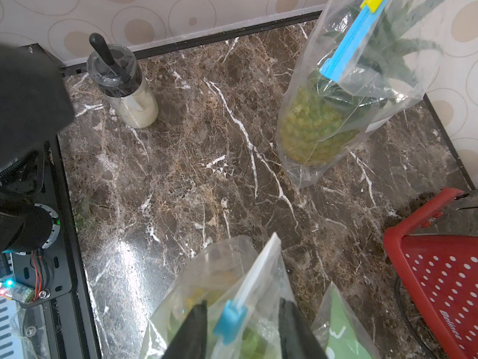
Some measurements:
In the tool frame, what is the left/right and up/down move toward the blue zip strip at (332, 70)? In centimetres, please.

Right 6.2 centimetres / up 8.9 centimetres

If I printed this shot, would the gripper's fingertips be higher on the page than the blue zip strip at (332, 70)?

No

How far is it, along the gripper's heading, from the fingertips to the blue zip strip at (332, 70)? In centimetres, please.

Around 11.4 centimetres

